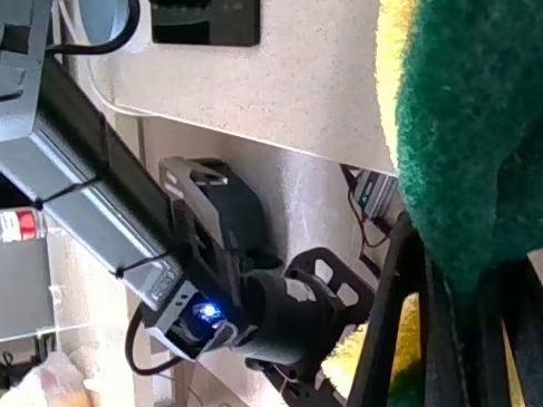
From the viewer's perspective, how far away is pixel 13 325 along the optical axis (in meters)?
1.852

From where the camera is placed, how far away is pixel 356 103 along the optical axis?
0.651 m

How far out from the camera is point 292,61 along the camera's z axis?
743mm

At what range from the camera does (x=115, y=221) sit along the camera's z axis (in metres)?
0.541

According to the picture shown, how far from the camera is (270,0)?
0.775 meters

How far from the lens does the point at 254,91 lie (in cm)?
81.9

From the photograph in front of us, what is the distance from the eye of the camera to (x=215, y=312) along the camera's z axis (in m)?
0.631
